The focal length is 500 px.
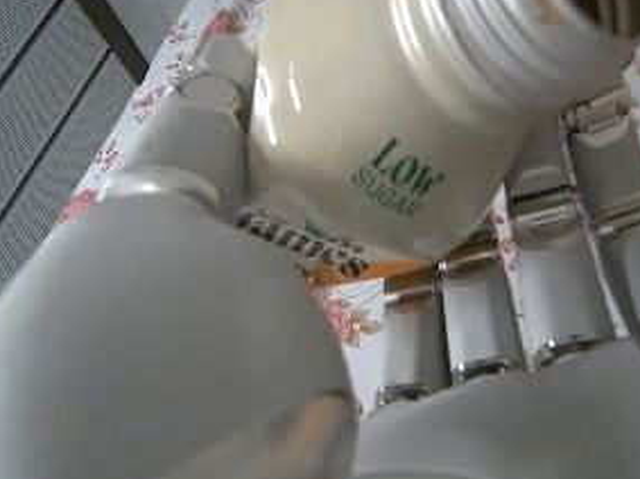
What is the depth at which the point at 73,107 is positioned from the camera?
4.894ft

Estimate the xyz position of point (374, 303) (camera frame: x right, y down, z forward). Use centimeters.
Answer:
(6.4, 6.7, 56.6)

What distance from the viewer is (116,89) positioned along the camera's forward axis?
1607 mm

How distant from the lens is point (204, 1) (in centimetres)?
87.1

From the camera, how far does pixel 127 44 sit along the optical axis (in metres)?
1.596

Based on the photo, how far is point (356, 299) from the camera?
1.878 ft

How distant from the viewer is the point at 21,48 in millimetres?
1336

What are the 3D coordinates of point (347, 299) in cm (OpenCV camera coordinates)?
(3.3, 6.3, 57.5)

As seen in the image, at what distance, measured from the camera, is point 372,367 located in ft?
1.749

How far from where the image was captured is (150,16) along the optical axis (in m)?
1.492

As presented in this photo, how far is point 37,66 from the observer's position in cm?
138.6
